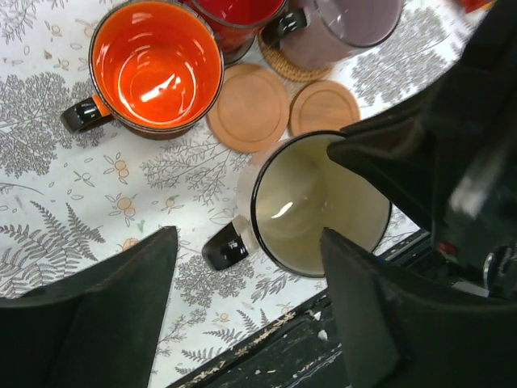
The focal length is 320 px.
Question: For someone facing the lens head-on, which arm, right or left, would have to reach across their body to touch the orange cup?
Answer: left

Question: With the camera turning rightward, would whatever is at the centre of the current view leave the shot later or earlier than the orange cup?
Answer: later

